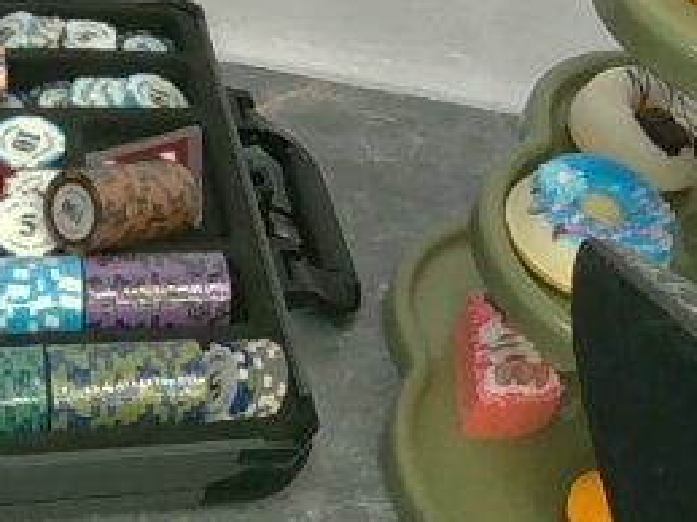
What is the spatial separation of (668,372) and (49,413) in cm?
39.9

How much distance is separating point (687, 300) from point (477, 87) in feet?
2.264

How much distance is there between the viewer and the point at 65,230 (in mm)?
537

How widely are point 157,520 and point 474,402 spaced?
0.531ft

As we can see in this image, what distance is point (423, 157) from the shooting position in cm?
74.4

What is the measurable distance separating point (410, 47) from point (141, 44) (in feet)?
0.646

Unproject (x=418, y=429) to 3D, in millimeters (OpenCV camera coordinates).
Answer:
(32, 80, 582)

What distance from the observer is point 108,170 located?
53.9 centimetres

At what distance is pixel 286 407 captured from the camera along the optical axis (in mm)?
523

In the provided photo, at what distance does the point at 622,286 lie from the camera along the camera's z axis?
133mm

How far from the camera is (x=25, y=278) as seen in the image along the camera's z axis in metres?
0.517

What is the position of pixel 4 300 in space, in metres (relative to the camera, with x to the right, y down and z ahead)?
(-0.153, 0.017, 0.509)

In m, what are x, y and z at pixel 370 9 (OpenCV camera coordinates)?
(0.014, -0.169, 0.773)

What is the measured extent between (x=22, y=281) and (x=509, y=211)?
21.6cm

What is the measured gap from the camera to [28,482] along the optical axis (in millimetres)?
487

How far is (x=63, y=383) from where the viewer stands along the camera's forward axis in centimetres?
48.6

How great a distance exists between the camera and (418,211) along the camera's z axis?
70.7cm
